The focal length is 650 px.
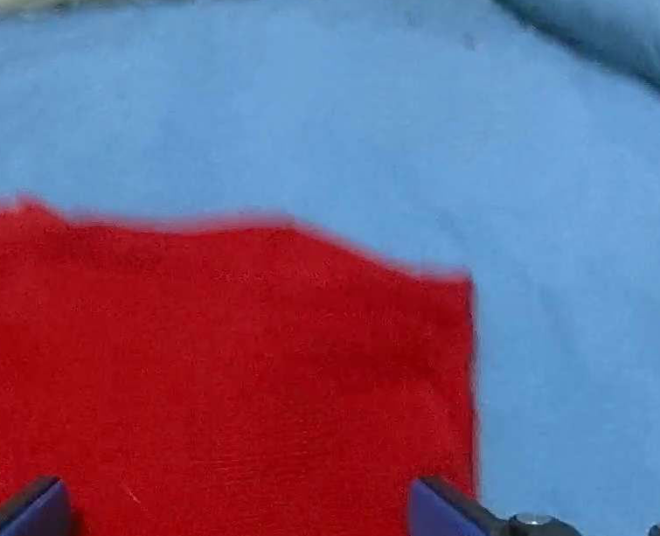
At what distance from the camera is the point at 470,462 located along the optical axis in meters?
0.176

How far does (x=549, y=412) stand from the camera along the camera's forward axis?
0.216 meters

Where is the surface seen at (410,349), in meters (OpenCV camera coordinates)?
(0.025, 0.025, 0.202)

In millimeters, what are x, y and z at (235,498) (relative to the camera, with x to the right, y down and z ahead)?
(-22, 55, 147)

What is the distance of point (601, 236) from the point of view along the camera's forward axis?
0.332 m

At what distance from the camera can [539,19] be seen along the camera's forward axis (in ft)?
2.594

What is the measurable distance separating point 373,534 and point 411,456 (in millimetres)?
27

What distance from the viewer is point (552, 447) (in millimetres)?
201

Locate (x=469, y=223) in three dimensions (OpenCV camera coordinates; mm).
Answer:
(74, -25, 341)

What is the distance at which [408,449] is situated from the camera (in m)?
0.166

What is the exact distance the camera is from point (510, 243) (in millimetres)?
324

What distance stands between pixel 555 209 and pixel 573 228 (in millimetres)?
21

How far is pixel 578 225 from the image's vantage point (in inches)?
13.46

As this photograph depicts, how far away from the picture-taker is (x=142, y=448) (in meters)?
0.159
